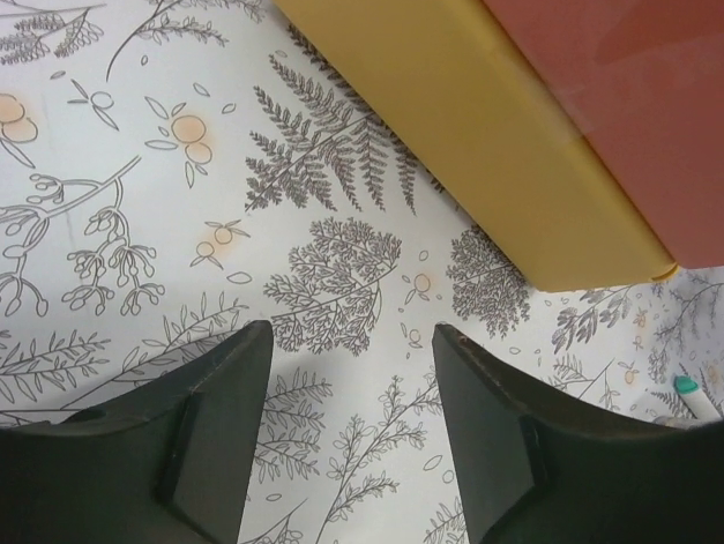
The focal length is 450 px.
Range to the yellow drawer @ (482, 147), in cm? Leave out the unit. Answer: 19.0
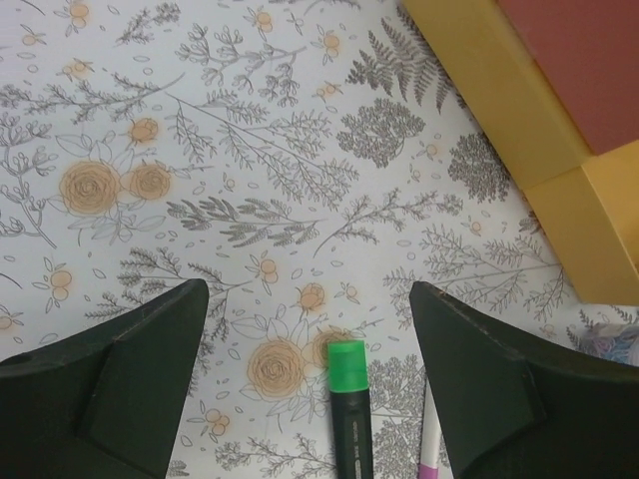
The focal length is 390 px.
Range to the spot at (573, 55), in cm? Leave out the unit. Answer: 23.0
